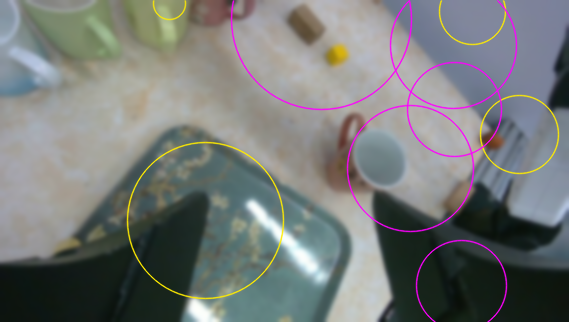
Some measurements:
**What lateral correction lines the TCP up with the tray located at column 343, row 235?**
The left/right gap between the gripper fingers and the tray located at column 343, row 235 measures 7.9 cm right.

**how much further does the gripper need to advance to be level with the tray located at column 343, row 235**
In the gripper's forward direction, the gap from the tips to the tray located at column 343, row 235 measures 10.9 cm.

